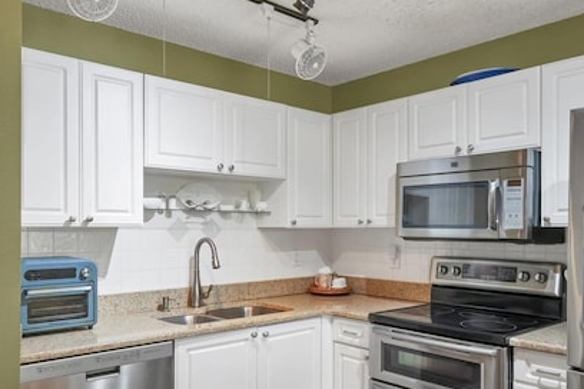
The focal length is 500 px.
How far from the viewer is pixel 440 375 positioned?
2.31 meters

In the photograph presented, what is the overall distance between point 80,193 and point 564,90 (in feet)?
7.70

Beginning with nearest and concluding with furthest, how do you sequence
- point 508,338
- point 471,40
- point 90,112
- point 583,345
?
point 583,345, point 508,338, point 90,112, point 471,40

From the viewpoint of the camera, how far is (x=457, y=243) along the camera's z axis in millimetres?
3059

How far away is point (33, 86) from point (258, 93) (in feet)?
4.91

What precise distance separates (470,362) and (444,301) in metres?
0.80

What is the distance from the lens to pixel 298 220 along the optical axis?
10.9ft

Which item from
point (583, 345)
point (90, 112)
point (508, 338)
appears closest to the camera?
point (583, 345)

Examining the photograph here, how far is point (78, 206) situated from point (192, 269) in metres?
0.91

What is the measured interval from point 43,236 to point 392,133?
2057 millimetres

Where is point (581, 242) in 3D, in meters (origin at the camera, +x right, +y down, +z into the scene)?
(1.08, 0.18, 1.78)

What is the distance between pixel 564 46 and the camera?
2.61 meters

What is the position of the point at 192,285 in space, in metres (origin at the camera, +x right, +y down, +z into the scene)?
(-0.61, 0.57, 3.06)

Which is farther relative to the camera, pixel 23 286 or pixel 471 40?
pixel 471 40

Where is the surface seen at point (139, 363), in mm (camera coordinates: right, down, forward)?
(-681, 762, 2201)

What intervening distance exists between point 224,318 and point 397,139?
5.04 feet

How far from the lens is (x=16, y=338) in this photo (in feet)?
5.49

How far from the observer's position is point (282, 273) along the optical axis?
141 inches

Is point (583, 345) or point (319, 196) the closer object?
point (583, 345)

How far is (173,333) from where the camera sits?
2307mm

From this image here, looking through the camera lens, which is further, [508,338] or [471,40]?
[471,40]

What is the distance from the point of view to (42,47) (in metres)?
2.57

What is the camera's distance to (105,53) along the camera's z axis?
278 cm
